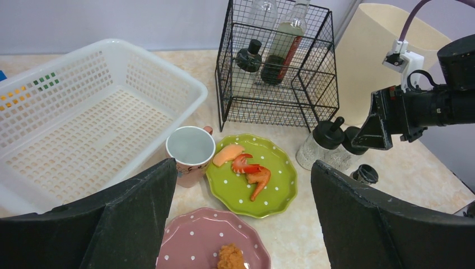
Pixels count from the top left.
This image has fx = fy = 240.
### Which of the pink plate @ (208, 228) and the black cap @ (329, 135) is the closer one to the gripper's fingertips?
pink plate

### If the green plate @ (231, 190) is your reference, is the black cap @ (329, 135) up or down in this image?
up

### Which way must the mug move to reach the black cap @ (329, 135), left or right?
right

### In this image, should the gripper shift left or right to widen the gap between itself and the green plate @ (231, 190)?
right

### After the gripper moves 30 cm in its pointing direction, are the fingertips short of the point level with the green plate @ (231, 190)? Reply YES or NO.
NO.

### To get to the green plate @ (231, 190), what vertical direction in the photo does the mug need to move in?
down

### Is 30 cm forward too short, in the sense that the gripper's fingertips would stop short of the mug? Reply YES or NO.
NO.

